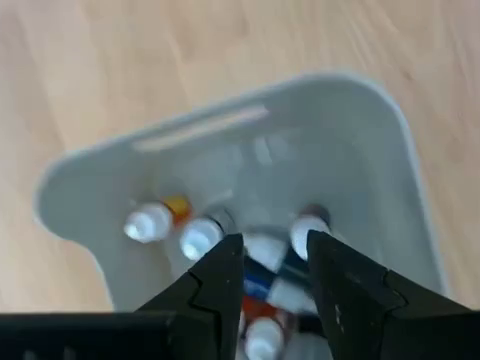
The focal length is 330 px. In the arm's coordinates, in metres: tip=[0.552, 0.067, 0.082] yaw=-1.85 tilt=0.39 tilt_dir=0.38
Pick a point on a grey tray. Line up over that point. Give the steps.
Grey tray: pixel (390, 159)
Going straight down, the gripper lands at: (292, 214)
Gap right in the image: about 0.048 m
Gap up in the image: about 0.029 m
Image right, in the arm's axes = (cos(yaw), sin(yaw)) = (cos(-1.85), sin(-1.85)) = (-0.276, -0.961)
Image up, in the arm's axes = (-sin(yaw), cos(yaw)) = (0.961, -0.276)
Move = gap right * image right + gap up * image up = 0.048 * (-0.276, -0.961) + 0.029 * (0.961, -0.276) = (0.015, -0.054) m
Goal = tip + move = (0.552, 0.067) + (0.015, -0.054) = (0.567, 0.013) m
Distance to move = sqrt(0.015^2 + (-0.054)^2) = 0.056 m
Already lined up (within 0.02 m)? 0.056 >= 0.02, so no
